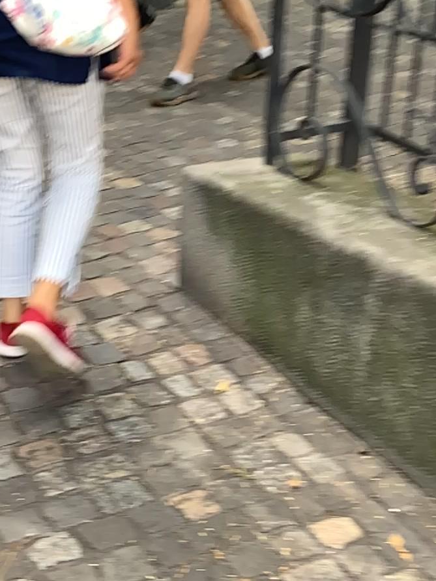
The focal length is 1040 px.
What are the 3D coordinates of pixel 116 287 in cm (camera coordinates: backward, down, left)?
(-317, -1, 30)

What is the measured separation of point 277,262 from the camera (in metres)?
2.75

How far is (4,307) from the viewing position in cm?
262

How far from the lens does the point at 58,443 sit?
245cm

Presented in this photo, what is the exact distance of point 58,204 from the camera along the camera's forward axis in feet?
8.72

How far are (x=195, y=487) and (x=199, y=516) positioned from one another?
101 millimetres

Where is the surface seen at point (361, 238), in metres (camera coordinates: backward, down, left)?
(-2.49, -0.13, -0.35)

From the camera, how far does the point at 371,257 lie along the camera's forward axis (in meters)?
2.39

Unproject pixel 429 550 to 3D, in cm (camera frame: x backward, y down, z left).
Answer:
(-219, 56, -45)

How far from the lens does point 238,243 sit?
9.51ft

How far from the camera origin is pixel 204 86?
16.4 ft

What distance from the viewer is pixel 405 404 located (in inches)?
94.0

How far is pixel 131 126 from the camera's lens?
4.54 meters
